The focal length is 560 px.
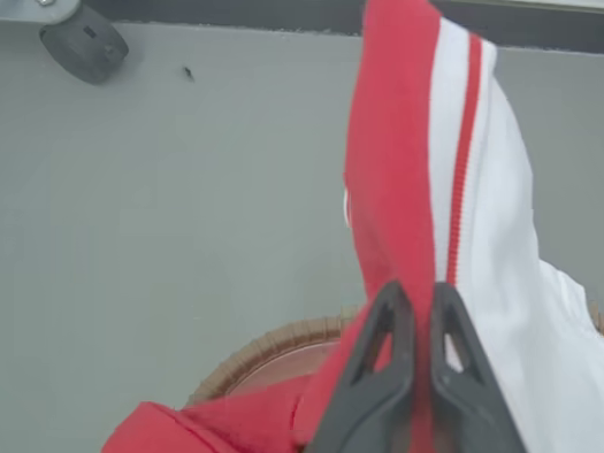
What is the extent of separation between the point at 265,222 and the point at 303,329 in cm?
21.0

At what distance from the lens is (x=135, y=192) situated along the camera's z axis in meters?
0.490

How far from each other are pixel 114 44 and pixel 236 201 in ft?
0.591

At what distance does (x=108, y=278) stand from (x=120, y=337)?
49 millimetres

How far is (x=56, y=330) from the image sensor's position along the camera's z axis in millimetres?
438

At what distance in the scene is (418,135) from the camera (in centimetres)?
11.9

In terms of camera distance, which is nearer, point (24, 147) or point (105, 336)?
point (105, 336)

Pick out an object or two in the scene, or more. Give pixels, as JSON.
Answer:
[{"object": "broad white panel", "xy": [530, 383]}]

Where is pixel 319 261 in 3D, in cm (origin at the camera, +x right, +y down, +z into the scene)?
(1.5, 2.8, 44.8)

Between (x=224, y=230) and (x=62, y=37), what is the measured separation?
0.689 ft

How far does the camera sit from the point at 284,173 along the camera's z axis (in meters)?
0.489

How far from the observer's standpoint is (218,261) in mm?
455

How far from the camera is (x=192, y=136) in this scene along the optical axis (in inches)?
20.18

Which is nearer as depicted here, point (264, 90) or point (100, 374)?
point (100, 374)

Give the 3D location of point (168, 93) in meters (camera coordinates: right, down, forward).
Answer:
(-0.114, -0.117, 0.536)

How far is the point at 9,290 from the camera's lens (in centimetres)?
45.7

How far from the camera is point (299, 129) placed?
509 mm
